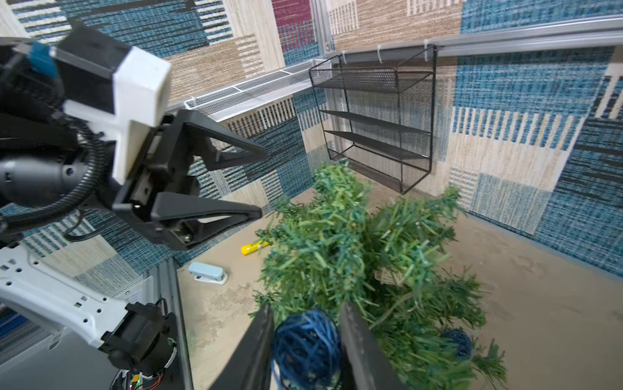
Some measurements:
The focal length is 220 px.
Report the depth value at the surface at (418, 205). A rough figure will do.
That's 19 cm.
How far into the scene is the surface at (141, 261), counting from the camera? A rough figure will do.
The surface at (141, 261) sits about 68 cm away.
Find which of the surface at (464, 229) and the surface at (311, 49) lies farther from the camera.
The surface at (311, 49), it's more distant.
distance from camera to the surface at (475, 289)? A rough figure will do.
The camera is 21 cm from the surface at (475, 289).
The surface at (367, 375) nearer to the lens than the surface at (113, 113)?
yes
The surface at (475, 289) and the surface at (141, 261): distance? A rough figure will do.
Approximately 84 cm.
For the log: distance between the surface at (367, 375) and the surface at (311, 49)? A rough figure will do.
Around 85 cm, point to point.
